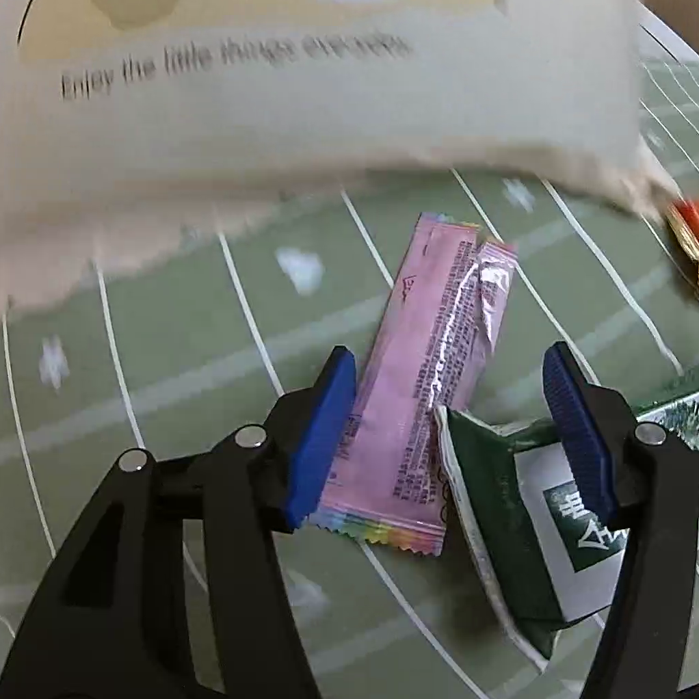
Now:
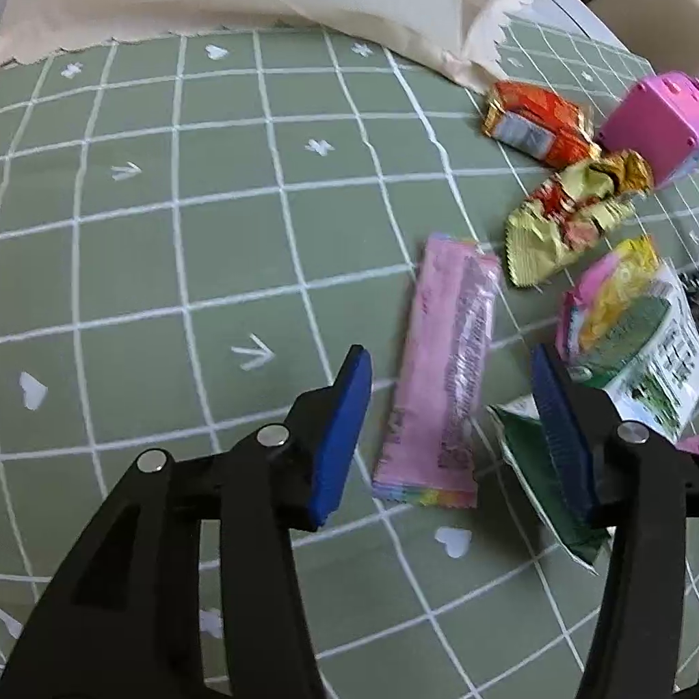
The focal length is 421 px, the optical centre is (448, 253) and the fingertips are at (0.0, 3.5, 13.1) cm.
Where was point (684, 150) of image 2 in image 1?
out of view
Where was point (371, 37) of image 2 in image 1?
[526, 172]
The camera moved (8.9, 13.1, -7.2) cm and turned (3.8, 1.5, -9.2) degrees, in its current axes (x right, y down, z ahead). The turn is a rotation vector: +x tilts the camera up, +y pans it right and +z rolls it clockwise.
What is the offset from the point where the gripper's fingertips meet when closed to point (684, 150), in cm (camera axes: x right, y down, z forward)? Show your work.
In image 1: out of view, so can't triangulate
Depth by eye ≈ 26.7 cm
Right of the camera ≈ 17.3 cm
Down from the camera ≈ -7.6 cm
Offset = (right, down, depth) − fingertips = (17.3, -7.6, 26.7) − (0.0, 3.5, 13.1) = (17.3, -11.1, 13.6) cm
Between the fingers? no
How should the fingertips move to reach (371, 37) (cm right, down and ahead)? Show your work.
In image 1: (526, 172)
Lens distortion: too large to triangulate
Depth by eye ≈ 26.1 cm
Right of the camera ≈ -5.4 cm
Down from the camera ≈ -15.0 cm
Offset = (right, down, depth) − fingertips = (-5.4, -15.0, 26.1) − (0.0, 3.5, 13.1) = (-5.4, -18.5, 13.0) cm
Between the fingers? no
